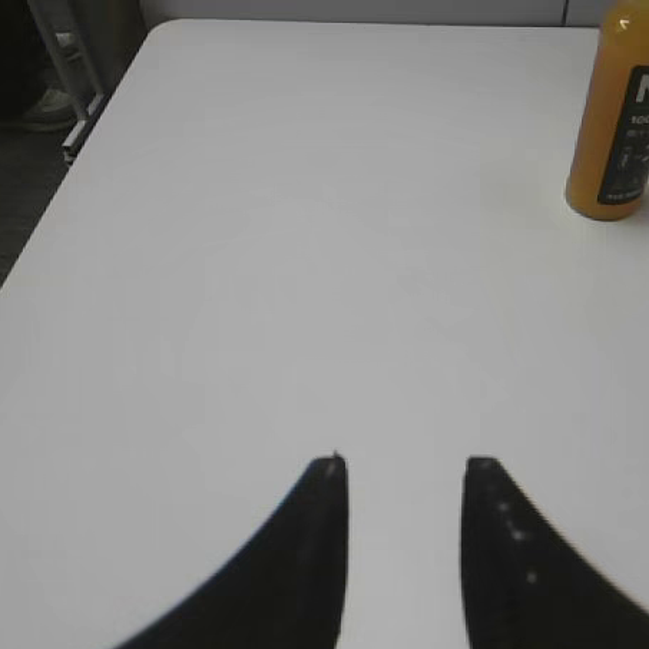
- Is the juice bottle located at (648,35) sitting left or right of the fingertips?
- Right, that's it.
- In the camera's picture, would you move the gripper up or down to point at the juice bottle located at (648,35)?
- In the picture, up.
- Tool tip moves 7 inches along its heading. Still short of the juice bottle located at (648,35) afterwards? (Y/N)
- Y
